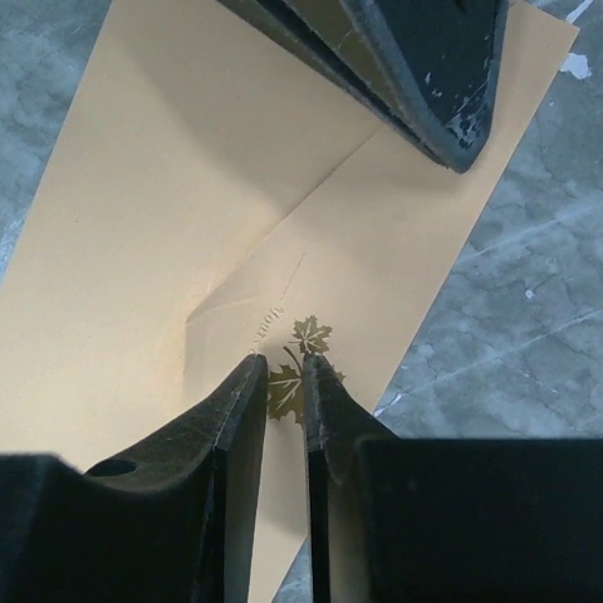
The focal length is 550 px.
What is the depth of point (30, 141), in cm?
14.6
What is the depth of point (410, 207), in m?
0.15
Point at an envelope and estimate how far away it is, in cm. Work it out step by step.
Location: (246, 226)
Endpoints: (57, 144), (422, 318)
Size in the image = √((422 - 57)² + (318 - 144)²) = 404 px
Actual size ≈ 10.9 cm
Distance = focal length · actual size / size in the image = 550 · 10.9 / 404 = 14.8 cm
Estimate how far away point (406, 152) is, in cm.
14.4
